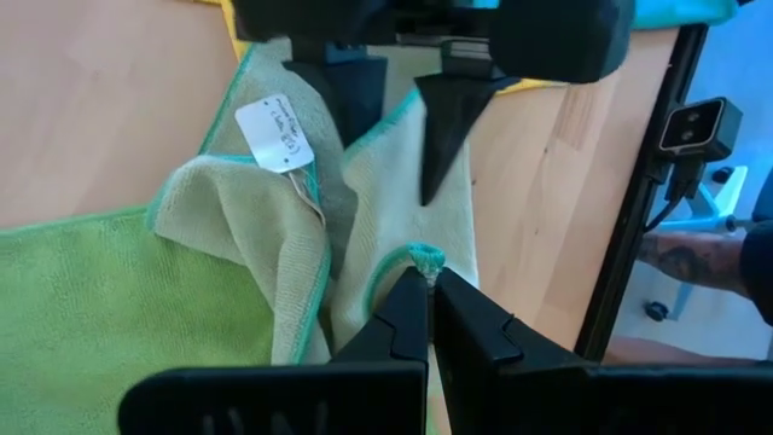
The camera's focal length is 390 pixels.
[INFO] gripper opening for the white care tag: 3.6 centimeters
[INFO] real length of the white care tag: 5.2 centimeters
[INFO] the pale olive green towel located at (261, 236) ↔ the white care tag located at (274, 133) distance: 7.3 centimeters
